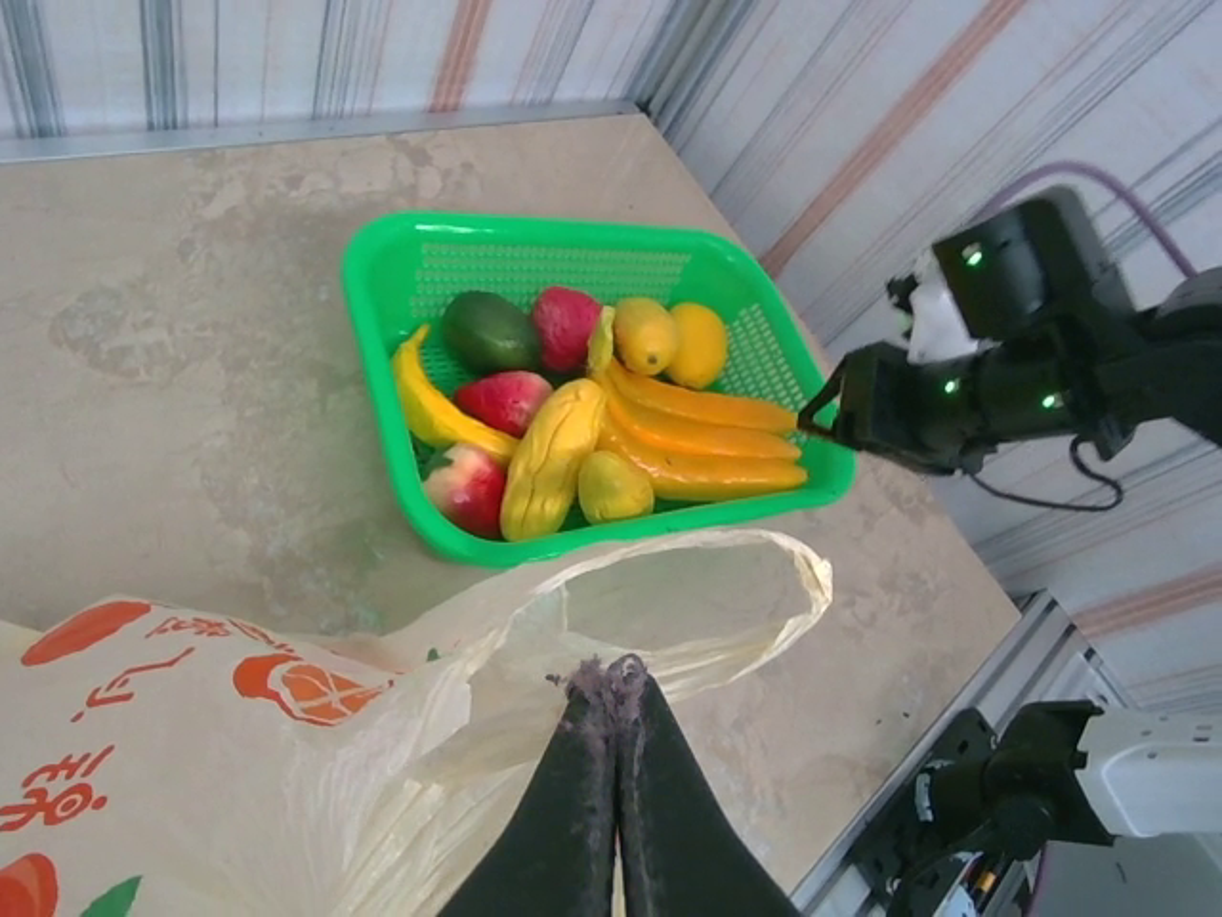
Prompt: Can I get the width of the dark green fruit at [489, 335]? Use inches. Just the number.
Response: 2.8

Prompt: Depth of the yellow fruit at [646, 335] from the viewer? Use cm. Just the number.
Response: 59.5

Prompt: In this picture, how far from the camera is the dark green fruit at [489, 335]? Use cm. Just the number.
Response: 54.8

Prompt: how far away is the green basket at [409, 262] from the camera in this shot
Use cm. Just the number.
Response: 52.8

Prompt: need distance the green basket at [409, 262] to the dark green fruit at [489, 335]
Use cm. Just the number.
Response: 7.5

